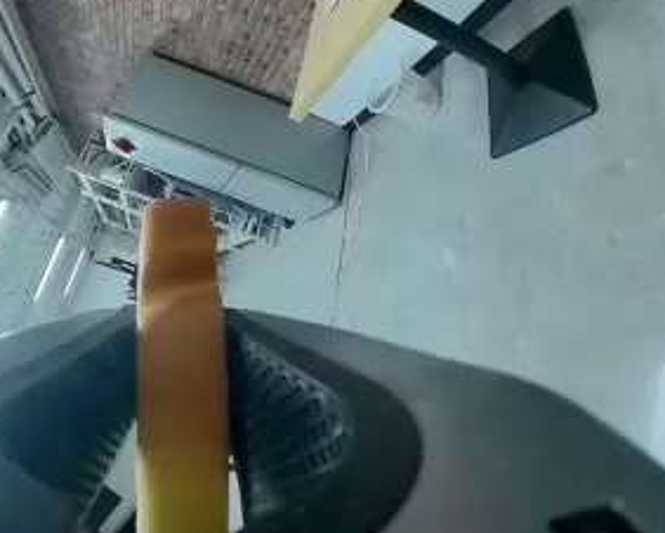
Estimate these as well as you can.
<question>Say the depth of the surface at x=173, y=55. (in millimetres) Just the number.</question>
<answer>1894</answer>
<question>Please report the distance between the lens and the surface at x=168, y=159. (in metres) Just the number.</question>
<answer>2.055</answer>
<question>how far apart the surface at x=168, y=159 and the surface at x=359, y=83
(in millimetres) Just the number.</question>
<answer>1299</answer>
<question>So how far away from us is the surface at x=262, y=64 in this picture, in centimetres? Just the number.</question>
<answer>193.6</answer>
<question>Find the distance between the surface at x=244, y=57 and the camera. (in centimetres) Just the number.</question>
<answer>188.7</answer>
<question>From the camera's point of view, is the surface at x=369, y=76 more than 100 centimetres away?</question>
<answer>yes</answer>
